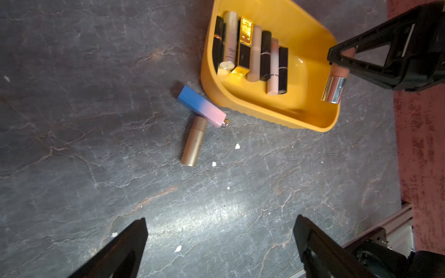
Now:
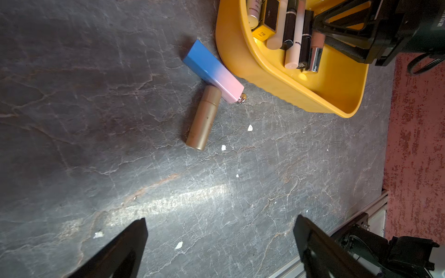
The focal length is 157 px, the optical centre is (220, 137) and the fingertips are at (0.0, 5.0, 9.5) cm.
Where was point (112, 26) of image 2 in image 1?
[127, 84]
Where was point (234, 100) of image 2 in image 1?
[219, 125]
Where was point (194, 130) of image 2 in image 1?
[186, 151]
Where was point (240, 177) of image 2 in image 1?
[231, 189]
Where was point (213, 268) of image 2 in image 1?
[210, 273]
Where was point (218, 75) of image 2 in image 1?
[202, 108]
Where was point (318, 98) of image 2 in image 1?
[287, 118]
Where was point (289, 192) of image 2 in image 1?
[283, 203]
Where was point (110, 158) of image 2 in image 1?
[124, 175]
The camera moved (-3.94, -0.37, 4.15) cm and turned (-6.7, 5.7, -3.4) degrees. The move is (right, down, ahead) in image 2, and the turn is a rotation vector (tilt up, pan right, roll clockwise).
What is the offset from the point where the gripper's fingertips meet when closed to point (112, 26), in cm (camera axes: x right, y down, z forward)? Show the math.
In image 1: (127, 84)
Lens distortion: small, but non-square pixels can throw off triangulation
Estimated depth ≈ 13.2 cm
Right of the camera ≈ -9.1 cm
Down from the camera ≈ -8.8 cm
From the fingertips = (right, down, depth) − fingertips = (-9.1, -8.8, 13.2) − (0.0, 5.0, 9.5) = (-9.1, -13.8, 3.7) cm
Would closing now pinch that exact spot? no
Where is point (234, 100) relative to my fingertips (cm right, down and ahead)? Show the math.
In image 1: (219, 125)
Lens distortion: small
Without the rotation = (219, 125) rotated by (6.7, -5.7, 3.4) degrees = (204, 106)
Parallax in x = 204 − 234 = -30 px
Pixels from centre = 204 − 220 = -16 px
Depth = (focal length × move right − pixels from centre × move ahead) ÷ parallax = (157 × (-3.94) − (-16) × 4.15) ÷ (-30) = (-618.58 − (-66.4)) ÷ (-30) = -552.18 ÷ (-30) = 18.4 cm
Right of the camera ≈ 1.6 cm
Down from the camera ≈ -4.1 cm
From the fingertips = (right, down, depth) − fingertips = (1.6, -4.1, 18.4) − (0.0, 5.0, 9.5) = (1.6, -9.1, 8.9) cm
Would closing now pinch that exact spot? no
